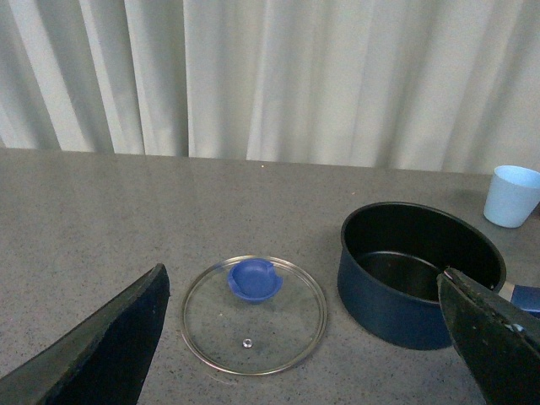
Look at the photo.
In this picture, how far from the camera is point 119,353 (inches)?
2.9 in
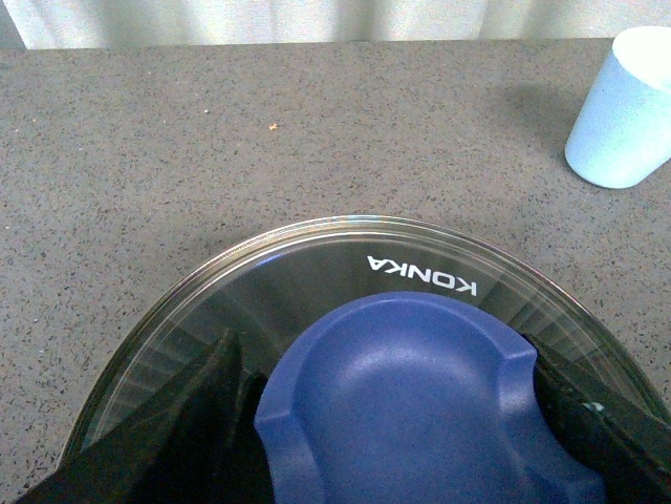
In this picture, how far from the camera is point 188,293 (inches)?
5.5 in
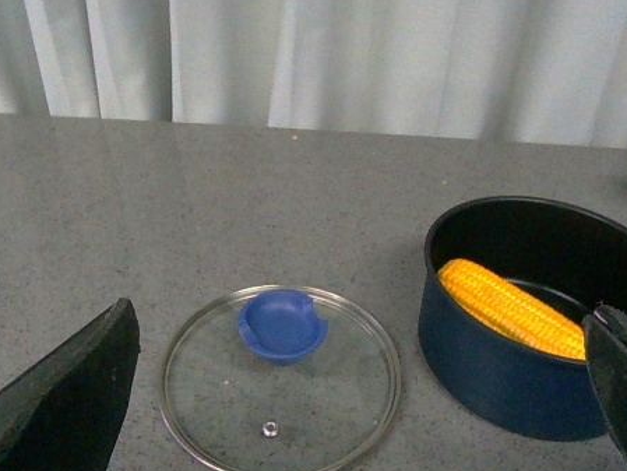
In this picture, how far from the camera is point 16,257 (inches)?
19.8 in
